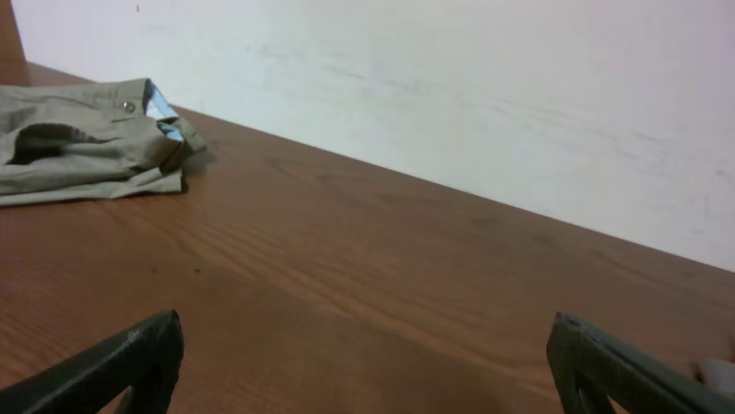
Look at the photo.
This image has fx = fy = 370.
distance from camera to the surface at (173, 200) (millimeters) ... 451
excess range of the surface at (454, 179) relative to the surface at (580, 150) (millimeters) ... 82
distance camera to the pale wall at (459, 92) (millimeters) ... 558
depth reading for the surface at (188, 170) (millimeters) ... 522
